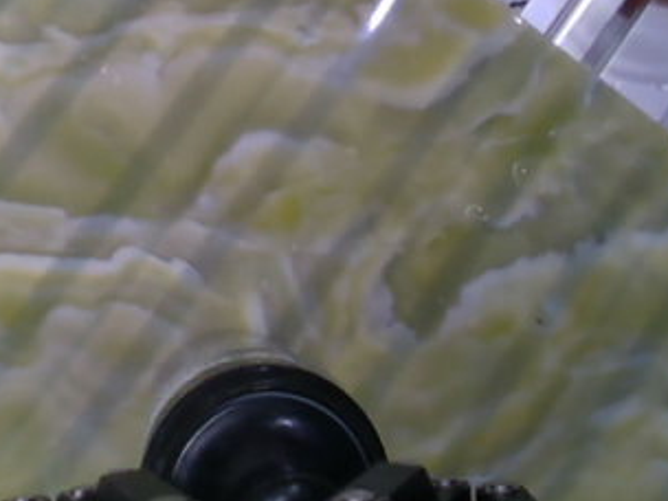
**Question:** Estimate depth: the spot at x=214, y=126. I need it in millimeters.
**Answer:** 369 mm

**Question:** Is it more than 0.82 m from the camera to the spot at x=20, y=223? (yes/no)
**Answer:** no

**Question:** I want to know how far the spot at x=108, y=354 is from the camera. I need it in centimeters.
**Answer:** 36.1 cm

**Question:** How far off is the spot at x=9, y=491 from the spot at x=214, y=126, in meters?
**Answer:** 0.151 m

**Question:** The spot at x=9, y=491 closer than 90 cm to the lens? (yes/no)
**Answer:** yes

